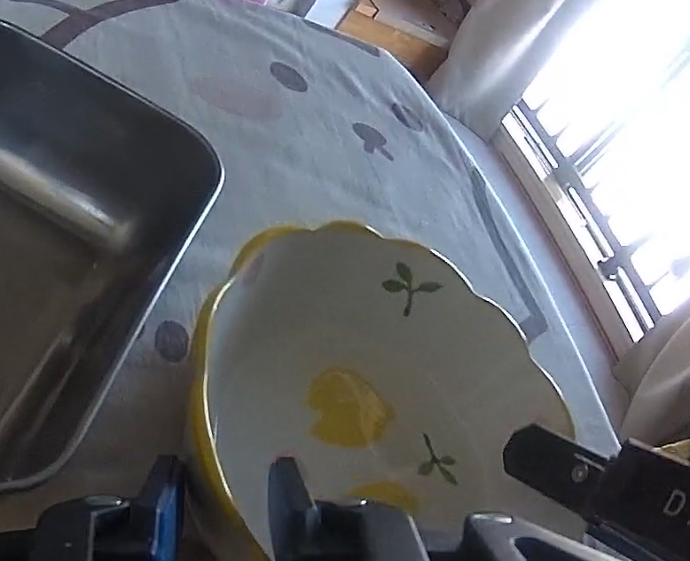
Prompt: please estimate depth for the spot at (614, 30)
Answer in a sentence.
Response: The camera is 7.8ft from the spot at (614, 30).

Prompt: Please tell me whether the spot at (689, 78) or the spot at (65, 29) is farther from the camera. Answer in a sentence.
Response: The spot at (689, 78) is further.

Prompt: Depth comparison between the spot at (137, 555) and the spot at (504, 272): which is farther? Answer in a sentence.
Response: It would be the spot at (504, 272).

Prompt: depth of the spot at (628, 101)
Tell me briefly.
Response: 7.7ft, roughly.

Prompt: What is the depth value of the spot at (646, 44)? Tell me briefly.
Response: Roughly 7.4ft.

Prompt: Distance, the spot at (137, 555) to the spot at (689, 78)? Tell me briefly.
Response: Looks like 8.4ft.

